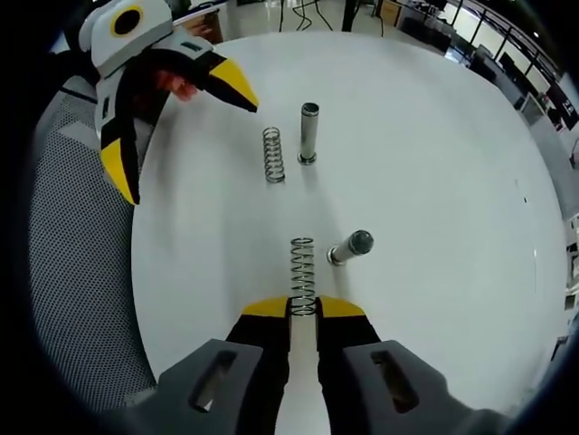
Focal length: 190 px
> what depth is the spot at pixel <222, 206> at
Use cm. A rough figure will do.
15
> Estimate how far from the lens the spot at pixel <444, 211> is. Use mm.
146
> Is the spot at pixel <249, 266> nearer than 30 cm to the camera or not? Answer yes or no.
yes
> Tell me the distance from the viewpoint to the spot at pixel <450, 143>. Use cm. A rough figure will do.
18
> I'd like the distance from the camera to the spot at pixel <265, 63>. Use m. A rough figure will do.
0.23
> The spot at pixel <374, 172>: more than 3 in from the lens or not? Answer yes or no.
yes
